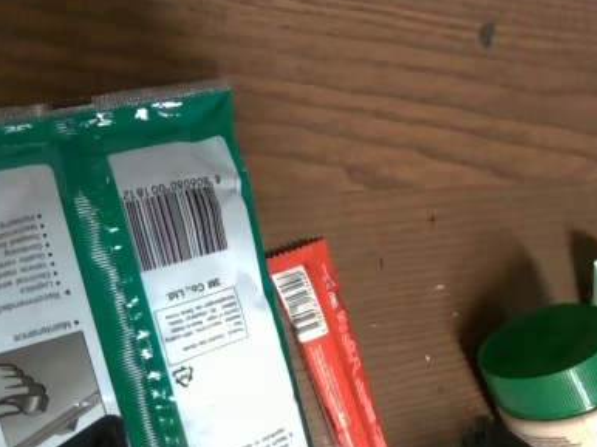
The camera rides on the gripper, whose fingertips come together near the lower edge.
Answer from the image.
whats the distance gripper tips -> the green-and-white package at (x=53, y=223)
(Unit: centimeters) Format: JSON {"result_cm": 12.8}
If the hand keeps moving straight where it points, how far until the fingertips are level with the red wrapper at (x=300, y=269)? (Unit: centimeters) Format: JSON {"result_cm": 13.2}
